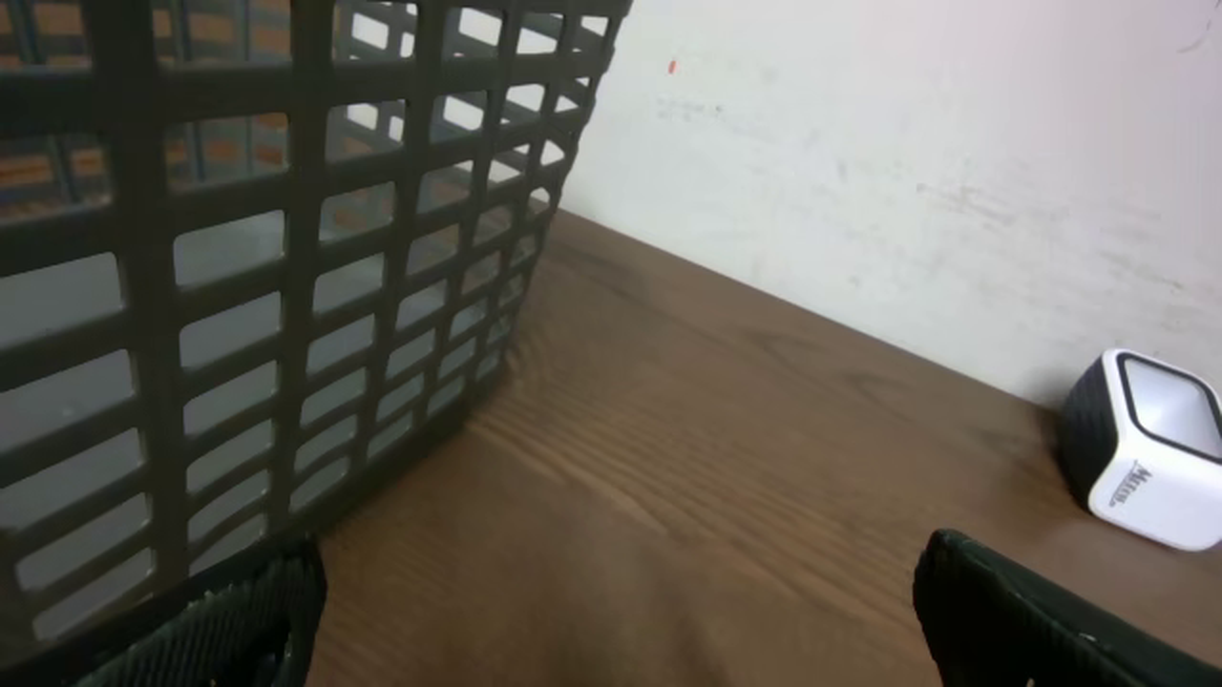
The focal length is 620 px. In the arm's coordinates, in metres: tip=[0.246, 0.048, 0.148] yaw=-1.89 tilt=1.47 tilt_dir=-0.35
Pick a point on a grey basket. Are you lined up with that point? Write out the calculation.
Grey basket: at (287, 165)
Where the gripper would land if lowered vertically: below the image
Offset right in the image ~ -0.080 m
Offset up in the image ~ 0.076 m
Image right, in the arm's axes = (cos(yaw), sin(yaw)) = (cos(-1.89), sin(-1.89)) = (-0.314, -0.949)
Image up, in the arm's axes = (-sin(yaw), cos(yaw)) = (0.949, -0.314)
Move = offset right * image right + offset up * image up = -0.080 * (-0.314, -0.949) + 0.076 * (0.949, -0.314) = (0.097, 0.052) m
New position = tip + move = (0.246, 0.048) + (0.097, 0.052) = (0.343, 0.100) m
Distance to move = sqrt(0.097**2 + 0.052**2) = 0.110 m
Lined up (within 0.02 m)? 0.110 >= 0.02, so no
